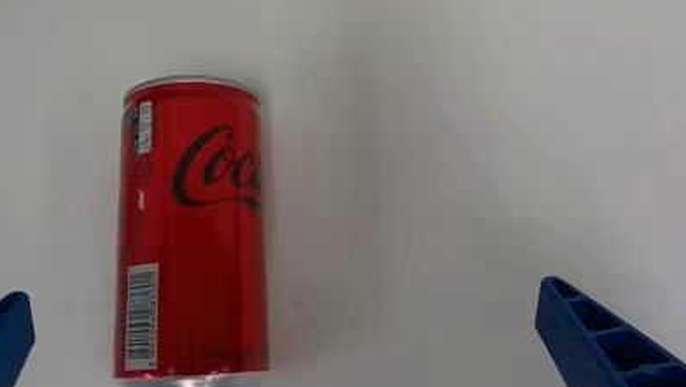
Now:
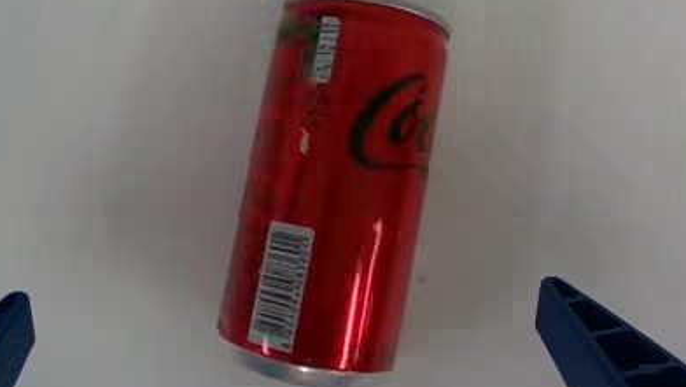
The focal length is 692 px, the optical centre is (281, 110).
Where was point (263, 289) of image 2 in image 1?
[130, 324]
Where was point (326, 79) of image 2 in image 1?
[148, 148]
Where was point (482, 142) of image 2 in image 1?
[323, 178]
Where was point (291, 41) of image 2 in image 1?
[128, 129]
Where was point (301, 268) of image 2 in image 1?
[153, 297]
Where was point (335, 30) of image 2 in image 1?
[149, 110]
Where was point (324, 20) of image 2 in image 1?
[141, 105]
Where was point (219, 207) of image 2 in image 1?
hidden
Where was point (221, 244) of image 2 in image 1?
hidden
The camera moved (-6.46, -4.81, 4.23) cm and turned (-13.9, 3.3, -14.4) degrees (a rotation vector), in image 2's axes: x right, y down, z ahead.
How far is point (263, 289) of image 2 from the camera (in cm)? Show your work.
Same point in image 1: (130, 324)
Lens distortion: small
Without the rotation = (130, 324) rotated by (13.9, -3.3, 14.4) degrees = (67, 106)
Parallax in x = 67 - 263 = -196 px
Pixels from centre = 67 - 281 = -214 px
Depth = (focal length × move right - pixels from centre × move ahead) / parallax = (692 × (-6.46) - (-214) × 4.23) / (-196) = (-4470.32 - (-905.22)) / (-196) = -3565.1 / (-196) = 18.2 cm
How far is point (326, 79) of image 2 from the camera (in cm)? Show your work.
Same point in image 1: (148, 148)
Lens distortion: small
Without the rotation = (148, 148) rotated by (13.9, -3.3, 14.4) degrees = (119, -61)
Parallax in x = 119 - 326 = -207 px
Pixels from centre = 119 - 281 = -162 px
Depth = (focal length × move right - pixels from centre × move ahead) / parallax = (692 × (-6.46) - (-162) × 4.23) / (-207) = (-4470.32 - (-685.26)) / (-207) = -3785.06 / (-207) = 18.3 cm
